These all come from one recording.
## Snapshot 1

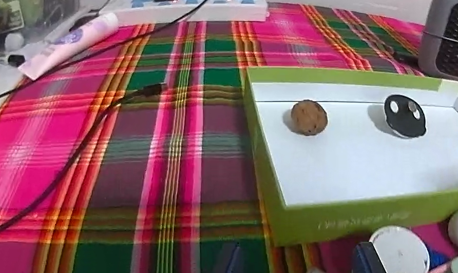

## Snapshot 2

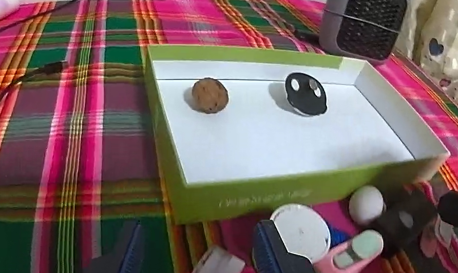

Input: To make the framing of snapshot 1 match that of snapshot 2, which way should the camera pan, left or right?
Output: Right.
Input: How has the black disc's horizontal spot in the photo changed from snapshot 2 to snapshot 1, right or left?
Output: Right.
